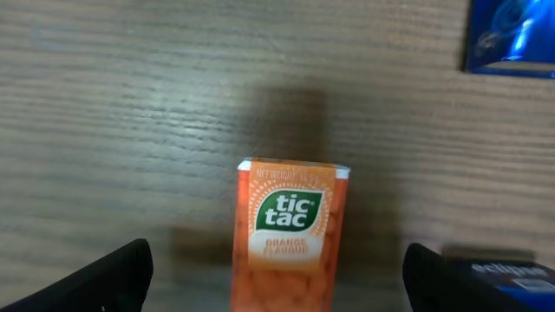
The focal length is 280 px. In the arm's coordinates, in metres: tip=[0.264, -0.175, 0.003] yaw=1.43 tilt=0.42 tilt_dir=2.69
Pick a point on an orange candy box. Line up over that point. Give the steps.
Orange candy box: at (292, 227)
Where the gripper would land: (270, 249)
Error right in the image ~ 0.005 m
Error up in the image ~ 0.017 m
Image right, in the arm's axes = (cos(yaw), sin(yaw)) = (cos(1.43), sin(1.43)) = (0.140, 0.990)
Image up, in the arm's axes = (-sin(yaw), cos(yaw)) = (-0.990, 0.140)
Move = error right * image right + error up * image up = 0.005 * (0.140, 0.990) + 0.017 * (-0.990, 0.140) = (-0.016, 0.007) m
Target = tip + move = (0.264, -0.175) + (-0.016, 0.007) = (0.248, -0.168) m
Length of the move = sqrt((-0.016)**2 + 0.007**2) = 0.017 m
Lined up before moving (within 0.02 m)? 0.017 < 0.02, so yes
